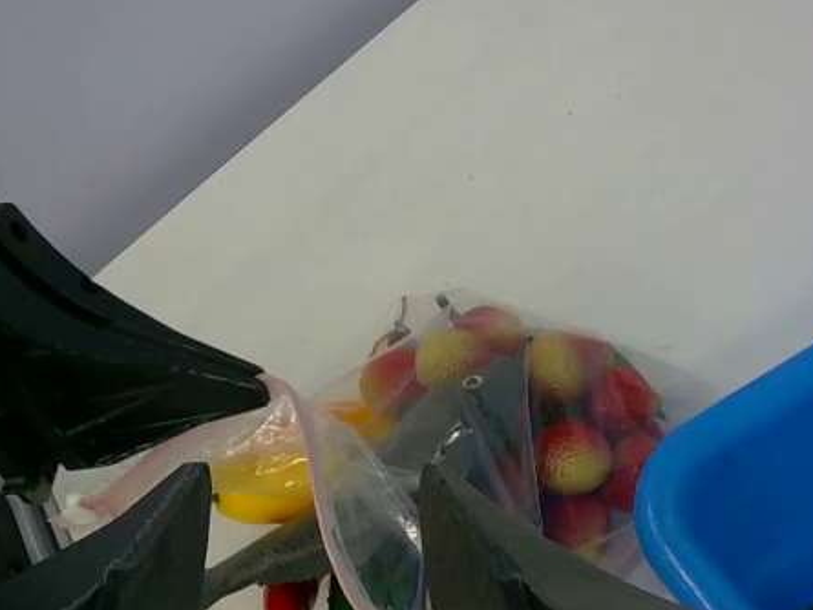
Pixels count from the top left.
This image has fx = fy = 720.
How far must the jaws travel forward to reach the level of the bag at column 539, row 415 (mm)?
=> 125 millimeters
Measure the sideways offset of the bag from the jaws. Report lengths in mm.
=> 105 millimeters right
